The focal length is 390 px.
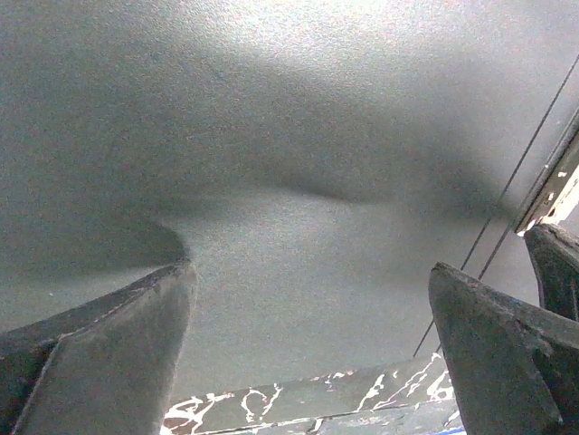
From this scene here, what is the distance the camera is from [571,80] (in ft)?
0.527

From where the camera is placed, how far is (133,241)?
148 mm

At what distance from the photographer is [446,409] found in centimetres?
34.5

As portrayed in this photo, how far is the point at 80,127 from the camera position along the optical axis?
0.121 meters

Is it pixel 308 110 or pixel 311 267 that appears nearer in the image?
pixel 308 110

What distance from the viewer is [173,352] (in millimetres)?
130

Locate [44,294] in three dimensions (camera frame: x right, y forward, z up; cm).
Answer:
(-9.1, 15.1, -2.9)

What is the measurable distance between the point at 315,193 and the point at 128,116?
73 millimetres

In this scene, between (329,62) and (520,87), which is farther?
(520,87)

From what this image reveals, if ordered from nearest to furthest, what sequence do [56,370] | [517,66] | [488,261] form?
[56,370]
[517,66]
[488,261]

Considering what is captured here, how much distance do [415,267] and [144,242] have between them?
5.31 inches

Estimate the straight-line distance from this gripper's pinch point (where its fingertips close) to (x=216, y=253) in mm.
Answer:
41

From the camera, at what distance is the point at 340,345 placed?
227 millimetres

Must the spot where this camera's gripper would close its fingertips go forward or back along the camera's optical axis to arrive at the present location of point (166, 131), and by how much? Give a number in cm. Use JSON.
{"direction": "back", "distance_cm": 2.1}

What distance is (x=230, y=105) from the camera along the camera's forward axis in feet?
0.422

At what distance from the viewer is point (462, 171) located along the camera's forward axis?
0.174 metres

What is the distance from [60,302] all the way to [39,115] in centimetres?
7.4

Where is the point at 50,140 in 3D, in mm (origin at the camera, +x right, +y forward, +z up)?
(-71, 121, 23)

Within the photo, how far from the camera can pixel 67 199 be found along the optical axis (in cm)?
13.2

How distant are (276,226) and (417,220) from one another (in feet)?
0.231

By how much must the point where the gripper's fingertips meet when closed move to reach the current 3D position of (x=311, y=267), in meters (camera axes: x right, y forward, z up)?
(0.002, 0.033, -0.004)

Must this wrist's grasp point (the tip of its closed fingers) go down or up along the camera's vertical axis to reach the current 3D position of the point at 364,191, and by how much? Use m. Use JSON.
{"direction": "up", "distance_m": 0.030}

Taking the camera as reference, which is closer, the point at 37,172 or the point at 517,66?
the point at 37,172

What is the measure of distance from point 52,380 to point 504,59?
0.172 metres

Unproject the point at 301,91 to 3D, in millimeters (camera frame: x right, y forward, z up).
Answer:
(4, 132, 42)

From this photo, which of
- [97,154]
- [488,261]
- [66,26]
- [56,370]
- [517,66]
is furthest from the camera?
[488,261]

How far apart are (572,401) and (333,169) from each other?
10.9cm
